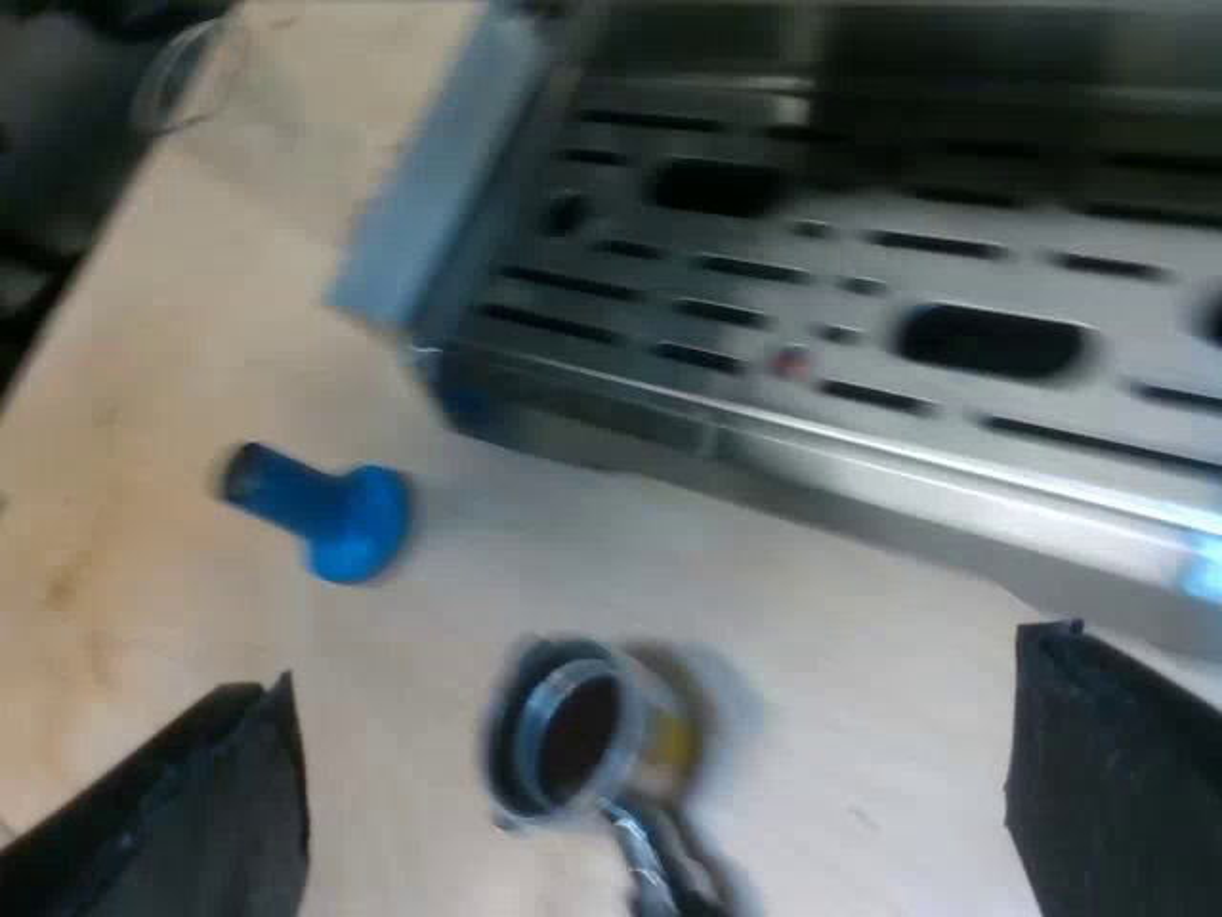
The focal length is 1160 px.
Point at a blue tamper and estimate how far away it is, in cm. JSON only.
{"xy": [325, 507], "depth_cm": 45.4}
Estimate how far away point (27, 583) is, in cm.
59.2
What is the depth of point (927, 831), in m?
0.329
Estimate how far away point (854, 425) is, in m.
0.322
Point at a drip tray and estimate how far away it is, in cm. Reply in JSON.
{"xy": [898, 247], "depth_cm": 33.6}
